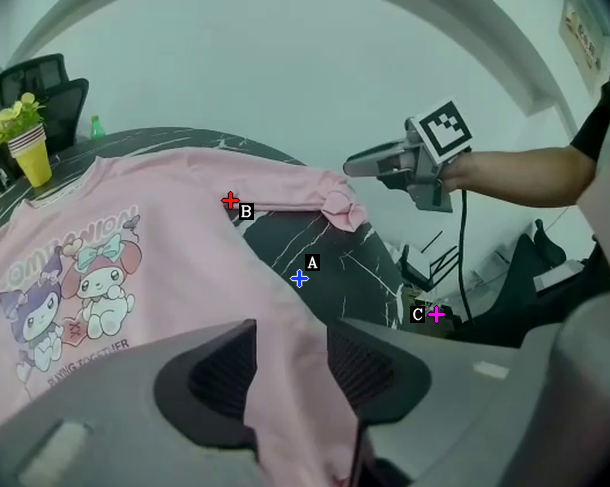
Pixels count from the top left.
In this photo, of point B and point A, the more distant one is point B.
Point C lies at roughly 119 cm from the camera.
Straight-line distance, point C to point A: 156 cm.
